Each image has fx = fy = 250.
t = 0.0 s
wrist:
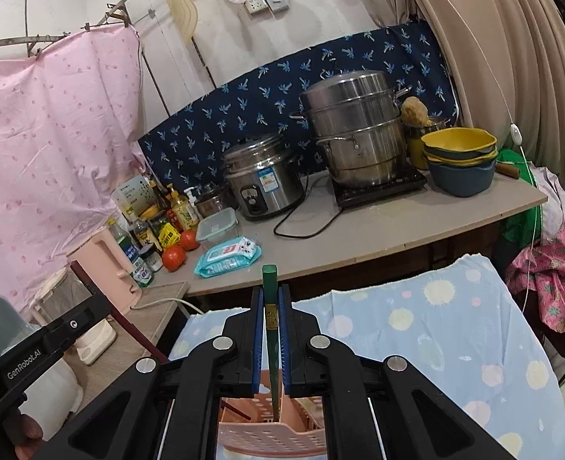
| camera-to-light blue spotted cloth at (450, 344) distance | 28.2 centimeters |
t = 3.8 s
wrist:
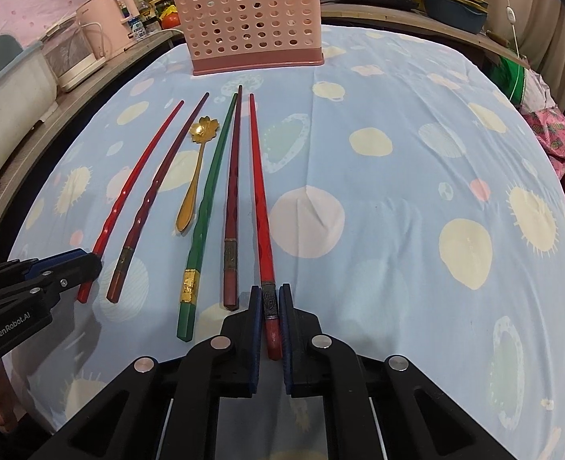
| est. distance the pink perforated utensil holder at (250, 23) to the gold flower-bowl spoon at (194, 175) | 21.5 centimeters |
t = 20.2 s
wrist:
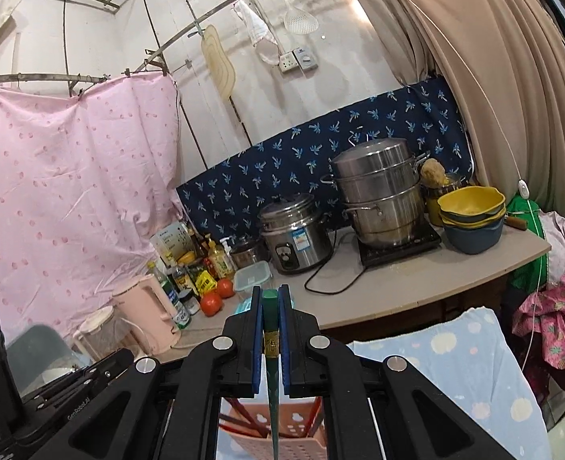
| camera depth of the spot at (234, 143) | 120.2 centimeters |
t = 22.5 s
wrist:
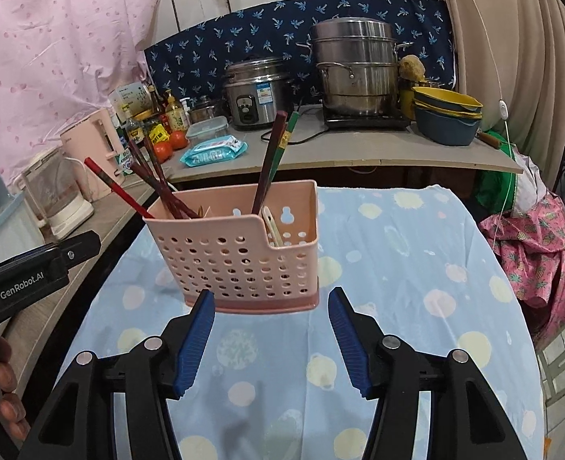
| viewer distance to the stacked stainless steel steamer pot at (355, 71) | 58.6 centimeters |
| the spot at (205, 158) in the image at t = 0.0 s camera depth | 108.0 centimeters |
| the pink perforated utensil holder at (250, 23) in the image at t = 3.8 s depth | 22.1 centimeters |
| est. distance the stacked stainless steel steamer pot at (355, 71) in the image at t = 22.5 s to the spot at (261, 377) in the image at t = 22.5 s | 74.1 centimeters |
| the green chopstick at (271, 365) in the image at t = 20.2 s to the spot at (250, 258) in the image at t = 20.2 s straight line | 102.1 centimeters |
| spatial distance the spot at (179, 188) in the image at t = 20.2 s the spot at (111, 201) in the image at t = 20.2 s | 43.0 centimeters |
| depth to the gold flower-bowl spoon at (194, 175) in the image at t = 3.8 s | 17.8 centimeters |
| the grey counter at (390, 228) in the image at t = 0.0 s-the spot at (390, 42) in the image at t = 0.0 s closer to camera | the grey counter at (390, 228) in the image at t = 0.0 s |
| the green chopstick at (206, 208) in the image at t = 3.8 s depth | 15.6 centimeters |
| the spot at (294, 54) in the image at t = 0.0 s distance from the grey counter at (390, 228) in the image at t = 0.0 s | 74.0 centimeters |
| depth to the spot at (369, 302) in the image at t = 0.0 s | 42.5 centimeters |
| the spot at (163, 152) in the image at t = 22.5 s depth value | 74.8 centimeters |
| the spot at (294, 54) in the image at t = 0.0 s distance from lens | 79.1 centimeters |
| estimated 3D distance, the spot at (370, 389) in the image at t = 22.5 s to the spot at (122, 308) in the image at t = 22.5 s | 38.9 centimeters |
